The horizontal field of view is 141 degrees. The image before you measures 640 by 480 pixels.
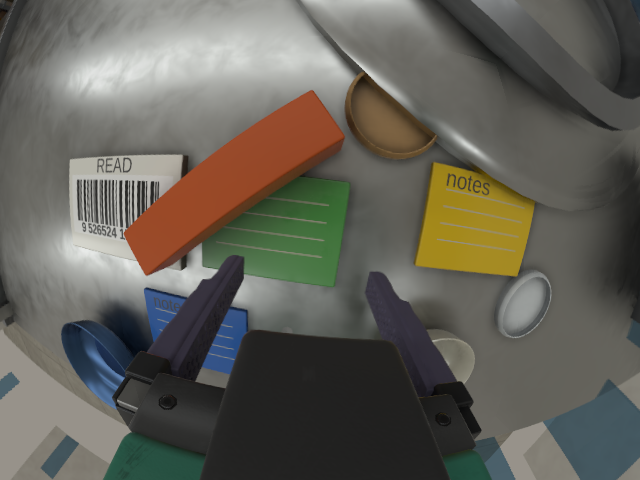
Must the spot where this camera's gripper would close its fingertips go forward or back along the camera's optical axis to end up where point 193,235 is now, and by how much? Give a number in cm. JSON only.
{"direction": "forward", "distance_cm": 3.5}

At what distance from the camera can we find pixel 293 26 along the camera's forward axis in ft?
0.690

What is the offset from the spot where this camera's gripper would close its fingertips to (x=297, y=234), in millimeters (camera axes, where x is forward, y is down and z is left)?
(91, -29, 13)

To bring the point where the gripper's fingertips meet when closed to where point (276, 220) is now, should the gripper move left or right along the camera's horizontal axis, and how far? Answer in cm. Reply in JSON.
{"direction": "left", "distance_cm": 3.4}

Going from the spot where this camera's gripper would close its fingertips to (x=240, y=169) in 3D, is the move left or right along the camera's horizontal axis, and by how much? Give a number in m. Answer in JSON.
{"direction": "left", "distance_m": 0.054}

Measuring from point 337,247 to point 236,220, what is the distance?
0.106m

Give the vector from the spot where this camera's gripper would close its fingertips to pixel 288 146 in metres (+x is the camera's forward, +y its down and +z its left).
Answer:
(0.025, -0.095, 0.015)

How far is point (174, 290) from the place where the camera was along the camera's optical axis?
0.951 feet

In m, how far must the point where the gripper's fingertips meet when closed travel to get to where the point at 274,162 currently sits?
0.091

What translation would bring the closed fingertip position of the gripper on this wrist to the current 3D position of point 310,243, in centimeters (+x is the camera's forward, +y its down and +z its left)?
(9.2, -2.0, 0.1)

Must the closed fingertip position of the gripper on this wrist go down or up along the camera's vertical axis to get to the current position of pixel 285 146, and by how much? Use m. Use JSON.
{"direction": "up", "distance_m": 0.096}

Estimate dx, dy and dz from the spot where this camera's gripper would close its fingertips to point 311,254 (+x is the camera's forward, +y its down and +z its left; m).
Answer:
(0.095, -0.009, 0.000)

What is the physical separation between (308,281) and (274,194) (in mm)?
96

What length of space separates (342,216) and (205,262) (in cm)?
15.8

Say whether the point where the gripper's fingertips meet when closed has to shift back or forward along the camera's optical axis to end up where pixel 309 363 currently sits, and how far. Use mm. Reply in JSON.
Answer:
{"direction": "back", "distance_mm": 126}

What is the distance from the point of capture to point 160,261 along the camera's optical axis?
205 millimetres

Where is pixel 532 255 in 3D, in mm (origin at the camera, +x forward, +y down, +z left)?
(260, 20, -277)

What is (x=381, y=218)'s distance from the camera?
0.847ft

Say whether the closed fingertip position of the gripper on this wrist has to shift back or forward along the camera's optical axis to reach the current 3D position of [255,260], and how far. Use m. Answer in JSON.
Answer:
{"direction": "forward", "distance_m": 0.099}

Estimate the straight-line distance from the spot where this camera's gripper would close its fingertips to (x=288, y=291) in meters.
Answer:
0.123
